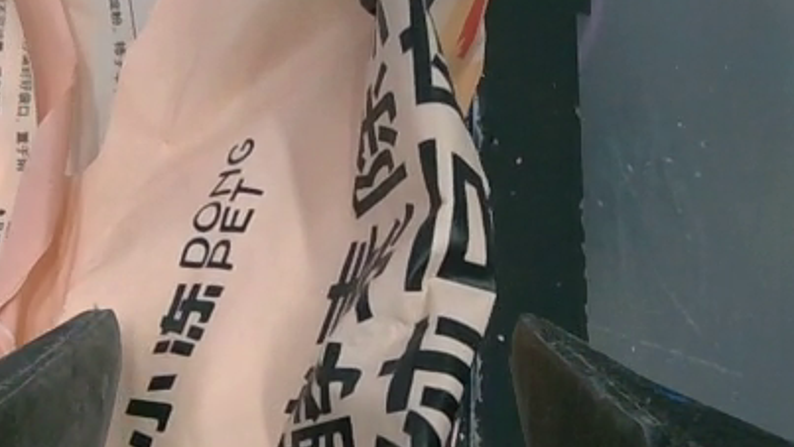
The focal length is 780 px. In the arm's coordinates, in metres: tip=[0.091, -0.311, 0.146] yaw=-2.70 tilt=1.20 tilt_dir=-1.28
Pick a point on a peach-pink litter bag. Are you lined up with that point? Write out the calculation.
Peach-pink litter bag: at (223, 156)
Spot straight below the gripper: (316, 334)
Gap right in the image ≈ -0.017 m
Gap up in the image ≈ 0.041 m
Image right, in the arm's axes = (cos(yaw), sin(yaw)) = (cos(-2.70), sin(-2.70)) = (-0.904, -0.427)
Image up, in the arm's axes = (-sin(yaw), cos(yaw)) = (0.427, -0.904)
Move = gap right * image right + gap up * image up = -0.017 * (-0.904, -0.427) + 0.041 * (0.427, -0.904) = (0.033, -0.030) m
Target = tip + move = (0.091, -0.311) + (0.033, -0.030) = (0.124, -0.341) m
Length of the move = sqrt(0.033^2 + (-0.030)^2) = 0.045 m
Lined up (within 0.02 m)? 0.045 >= 0.02, so no
